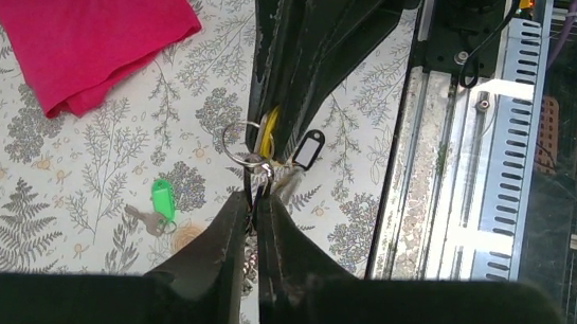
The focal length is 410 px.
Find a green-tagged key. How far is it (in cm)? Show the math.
Position in the image: (162, 191)
Edge pixels: (160, 179), (165, 217)
Apparent size = sqrt((165 - 160)**2 + (217 - 179)**2) = 38 px
True size ~ 4.2 cm
Distance from the camera = focal length * true size / apparent size = 410 * 4.2 / 38 = 45.3 cm
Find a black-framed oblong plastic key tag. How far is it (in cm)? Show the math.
Position in the image: (310, 148)
Edge pixels: (299, 166), (320, 130)
Apparent size = sqrt((320 - 299)**2 + (166 - 130)**2) = 42 px
True size ~ 4.4 cm
Distance from the camera = focal length * true size / apparent size = 410 * 4.4 / 42 = 43.0 cm
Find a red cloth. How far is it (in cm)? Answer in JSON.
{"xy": [86, 5], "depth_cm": 49.5}
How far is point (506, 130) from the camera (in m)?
0.410
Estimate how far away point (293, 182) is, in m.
0.430
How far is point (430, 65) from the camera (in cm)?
43.0
